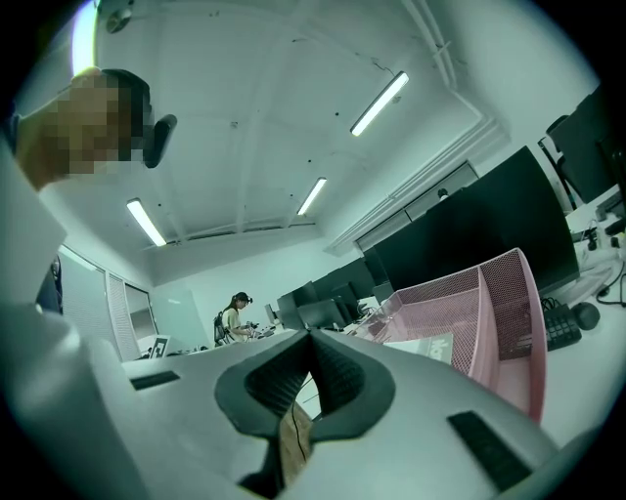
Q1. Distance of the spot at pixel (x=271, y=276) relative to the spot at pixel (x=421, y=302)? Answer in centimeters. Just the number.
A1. 336.5

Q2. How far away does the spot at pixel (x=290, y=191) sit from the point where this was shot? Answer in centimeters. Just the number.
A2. 328.1

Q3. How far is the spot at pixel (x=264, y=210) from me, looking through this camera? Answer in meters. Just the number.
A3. 3.458

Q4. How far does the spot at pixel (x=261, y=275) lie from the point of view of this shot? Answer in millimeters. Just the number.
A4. 3290

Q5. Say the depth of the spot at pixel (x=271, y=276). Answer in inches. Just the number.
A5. 133.2

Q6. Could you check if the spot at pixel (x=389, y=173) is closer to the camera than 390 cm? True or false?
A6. true

